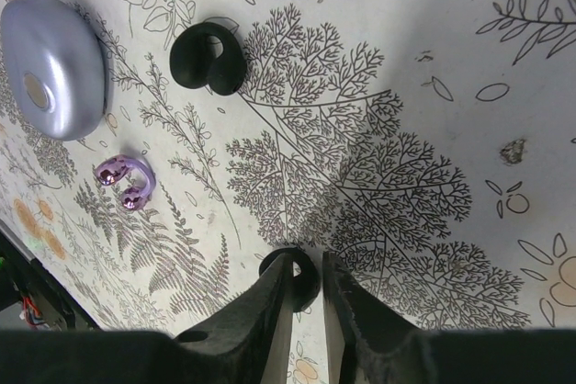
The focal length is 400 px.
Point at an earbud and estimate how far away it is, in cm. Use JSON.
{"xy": [198, 70], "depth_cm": 13.4}
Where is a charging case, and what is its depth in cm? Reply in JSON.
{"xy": [52, 54], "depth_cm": 15.9}
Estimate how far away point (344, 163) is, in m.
0.129
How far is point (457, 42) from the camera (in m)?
0.095
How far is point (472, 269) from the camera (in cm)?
11.9
